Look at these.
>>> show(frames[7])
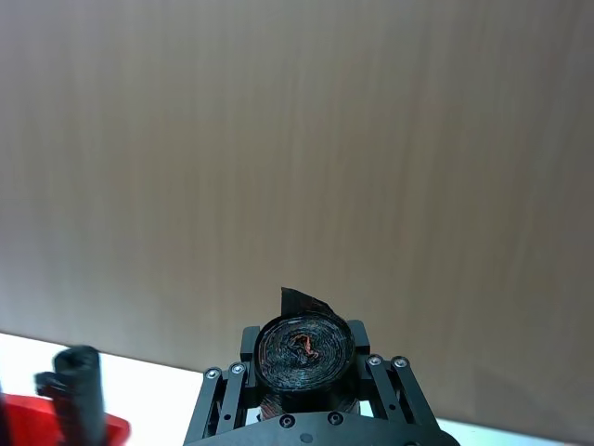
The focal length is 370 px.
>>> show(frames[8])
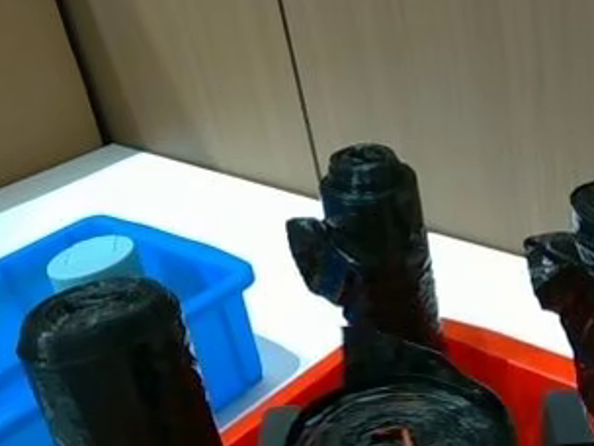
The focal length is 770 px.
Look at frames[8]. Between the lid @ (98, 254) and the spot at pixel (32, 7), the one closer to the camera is the lid @ (98, 254).
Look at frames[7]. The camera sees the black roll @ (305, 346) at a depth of 14 centimeters.
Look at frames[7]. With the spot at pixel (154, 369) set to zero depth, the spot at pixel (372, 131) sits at -15 centimeters.
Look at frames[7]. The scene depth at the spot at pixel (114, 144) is 47 centimeters.
